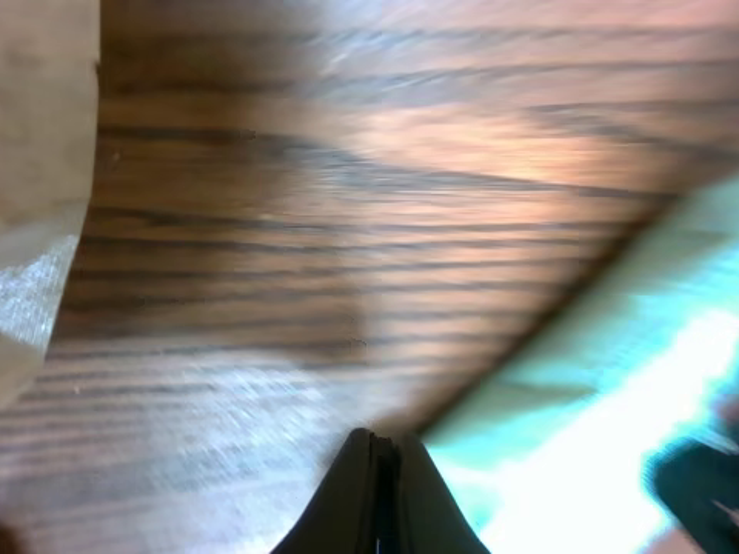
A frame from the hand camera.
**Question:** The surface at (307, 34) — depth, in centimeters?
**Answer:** About 8.1cm.

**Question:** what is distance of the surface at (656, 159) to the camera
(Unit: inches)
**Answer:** 4.2in, roughly.

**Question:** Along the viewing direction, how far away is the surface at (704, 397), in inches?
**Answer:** Somewhere near 4.5in.

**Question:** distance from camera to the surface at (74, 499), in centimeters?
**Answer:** Maybe 10.4cm.

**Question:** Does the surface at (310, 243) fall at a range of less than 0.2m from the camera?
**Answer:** Yes.

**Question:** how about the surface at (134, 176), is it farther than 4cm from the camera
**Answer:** Yes.

